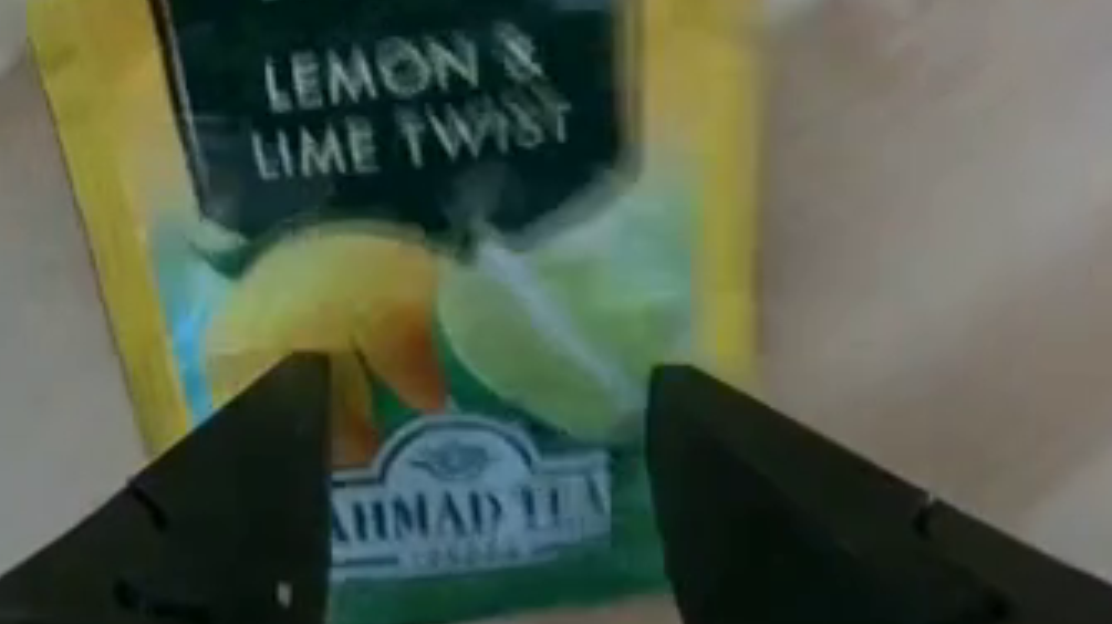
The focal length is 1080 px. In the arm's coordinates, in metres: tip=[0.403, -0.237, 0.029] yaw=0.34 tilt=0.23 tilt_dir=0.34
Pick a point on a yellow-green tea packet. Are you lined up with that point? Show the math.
Yellow-green tea packet: at (409, 137)
Where the gripper would land: (507, 406)
Offset right in the image: about -0.009 m
Offset up in the image: about 0.028 m
Image right, in the arm's axes = (cos(yaw), sin(yaw)) = (cos(0.34), sin(0.34)) = (0.943, 0.333)
Image up, in the arm's axes = (-sin(yaw), cos(yaw)) = (-0.333, 0.943)
Move = offset right * image right + offset up * image up = -0.009 * (0.943, 0.333) + 0.028 * (-0.333, 0.943) = (-0.018, 0.023) m
Goal = tip + move = (0.403, -0.237) + (-0.018, 0.023) = (0.385, -0.214) m
Length of the move = sqrt((-0.018)^2 + 0.023^2) = 0.029 m
Lined up (within 0.02 m)? 0.029 >= 0.02, so no
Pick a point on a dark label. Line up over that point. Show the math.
Dark label: at (393, 74)
Where the gripper would land: (507, 406)
Offset right in the image: about -0.010 m
Offset up in the image: about 0.033 m
Image right, in the arm's axes = (cos(yaw), sin(yaw)) = (cos(0.34), sin(0.34)) = (0.943, 0.333)
Image up, in the arm's axes = (-sin(yaw), cos(yaw)) = (-0.333, 0.943)
Move = offset right * image right + offset up * image up = -0.010 * (0.943, 0.333) + 0.033 * (-0.333, 0.943) = (-0.020, 0.028) m
Goal = tip + move = (0.403, -0.237) + (-0.020, 0.028) = (0.383, -0.209) m
Length of the move = sqrt((-0.020)^2 + 0.028^2) = 0.034 m
Lined up before the move (within 0.02 m)? 0.034 >= 0.02, so no
